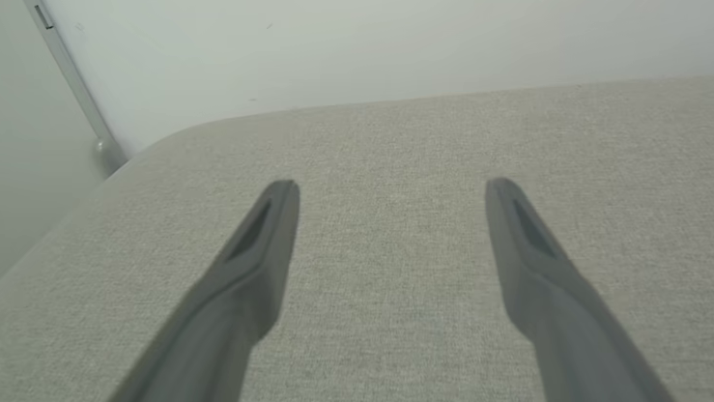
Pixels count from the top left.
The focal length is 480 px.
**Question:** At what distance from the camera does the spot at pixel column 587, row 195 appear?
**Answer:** Approximately 29.2 cm.

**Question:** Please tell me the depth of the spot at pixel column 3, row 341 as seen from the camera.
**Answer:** Roughly 32.4 cm from the viewpoint.

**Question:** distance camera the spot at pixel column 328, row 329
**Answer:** About 25.9 cm.

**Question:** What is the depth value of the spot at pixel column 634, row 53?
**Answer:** The camera is 59.7 cm from the spot at pixel column 634, row 53.

